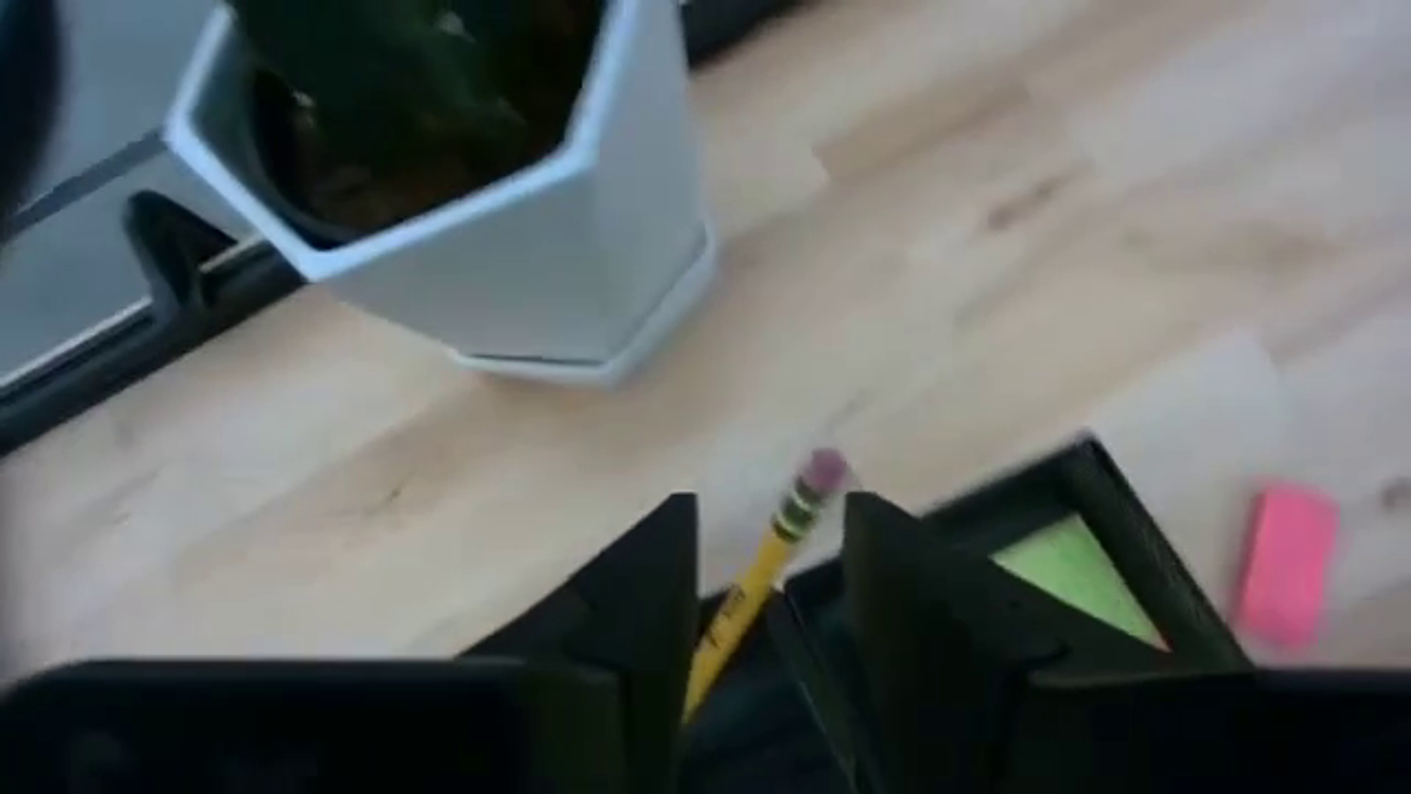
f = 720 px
Suppose a robot must pull the pink eraser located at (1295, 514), not push it, so it lines up with the image centre. Which side of the pink eraser should the gripper hold, right or left?
left
Turn this picture through a half turn: is the pink eraser then on the left or right of it?
left
